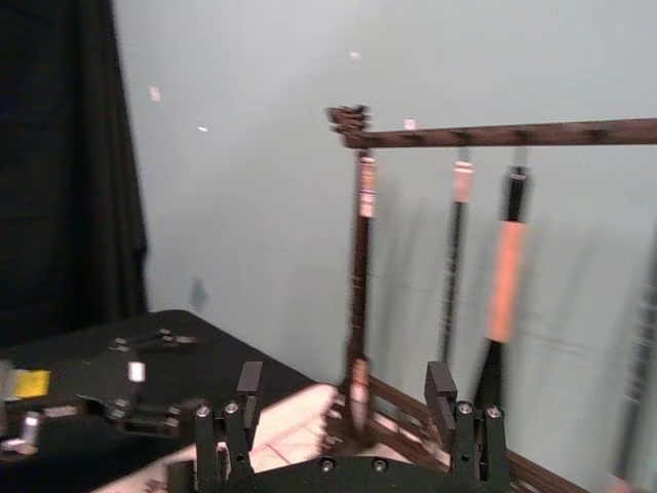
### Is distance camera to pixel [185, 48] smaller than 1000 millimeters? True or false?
true

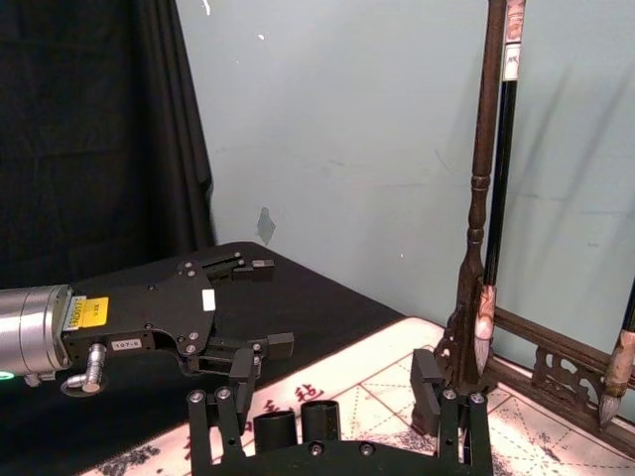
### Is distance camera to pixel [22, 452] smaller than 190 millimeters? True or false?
false

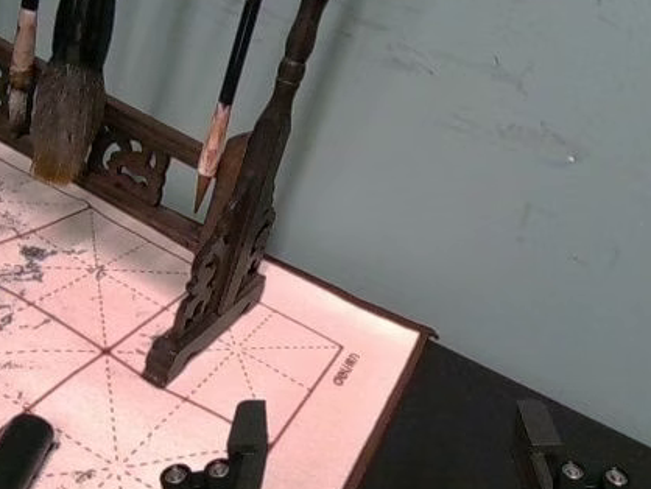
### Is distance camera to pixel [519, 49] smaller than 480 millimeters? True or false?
true

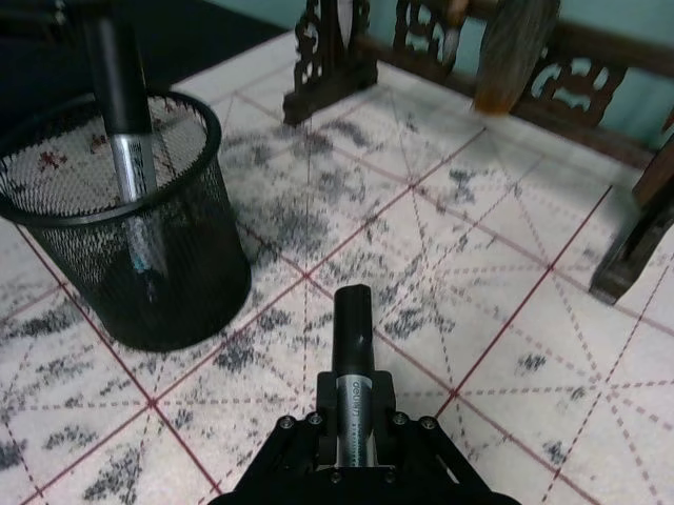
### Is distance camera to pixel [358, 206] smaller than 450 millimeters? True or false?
true

